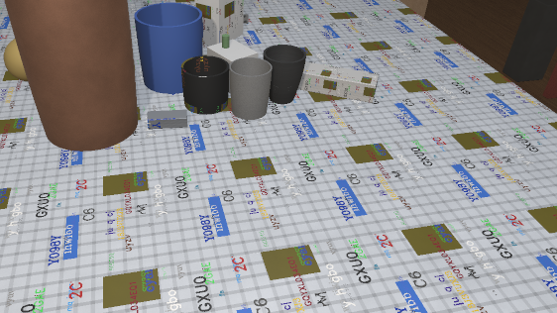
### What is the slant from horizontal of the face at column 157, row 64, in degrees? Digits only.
88

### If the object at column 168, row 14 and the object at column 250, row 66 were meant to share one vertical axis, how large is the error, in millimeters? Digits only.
150

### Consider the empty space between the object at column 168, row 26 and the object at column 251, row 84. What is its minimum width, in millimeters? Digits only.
72

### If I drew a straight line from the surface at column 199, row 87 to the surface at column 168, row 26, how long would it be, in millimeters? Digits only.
97

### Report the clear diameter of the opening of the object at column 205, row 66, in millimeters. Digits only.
61

